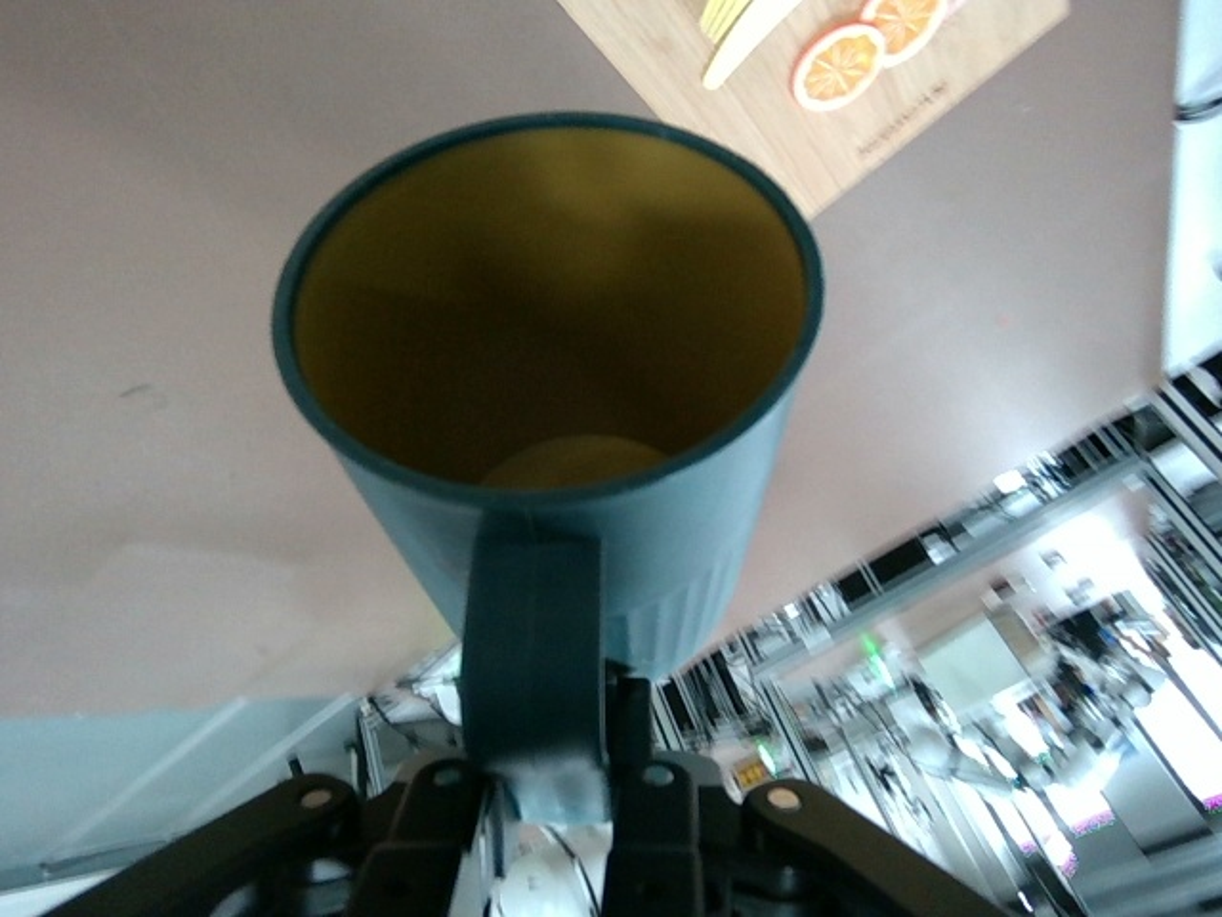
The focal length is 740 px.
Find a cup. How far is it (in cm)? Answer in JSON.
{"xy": [554, 442], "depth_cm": 19.6}
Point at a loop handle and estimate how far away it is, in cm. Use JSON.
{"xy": [533, 650], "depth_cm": 9.4}
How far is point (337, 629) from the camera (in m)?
0.874
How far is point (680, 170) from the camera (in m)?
0.131
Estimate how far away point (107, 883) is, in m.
0.092
